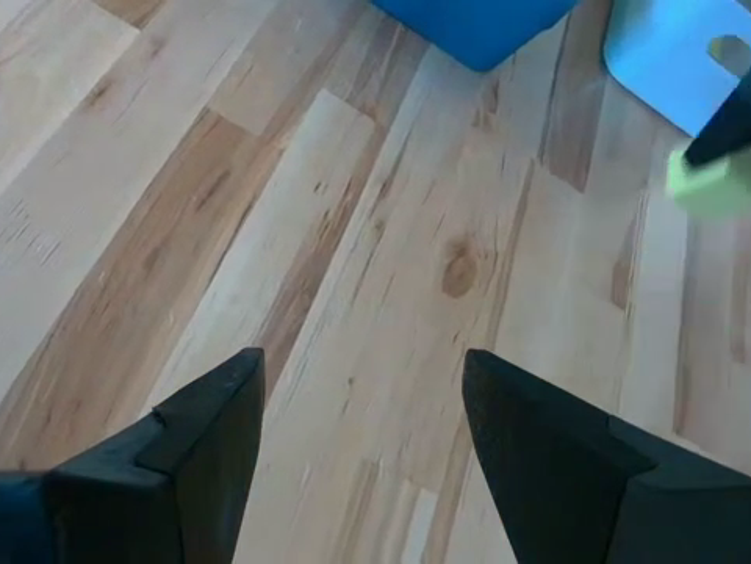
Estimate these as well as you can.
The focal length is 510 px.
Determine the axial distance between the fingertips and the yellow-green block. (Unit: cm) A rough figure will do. approximately 15cm
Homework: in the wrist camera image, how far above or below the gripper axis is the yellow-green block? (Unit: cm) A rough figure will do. 2cm up
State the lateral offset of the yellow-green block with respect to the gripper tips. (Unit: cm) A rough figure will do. 18cm right
